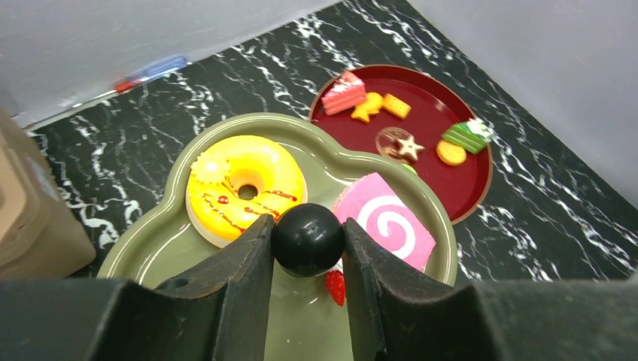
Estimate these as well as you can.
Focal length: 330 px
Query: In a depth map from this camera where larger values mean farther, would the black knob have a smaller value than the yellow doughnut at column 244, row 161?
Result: Yes.
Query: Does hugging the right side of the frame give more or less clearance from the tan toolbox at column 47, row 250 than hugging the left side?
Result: More.
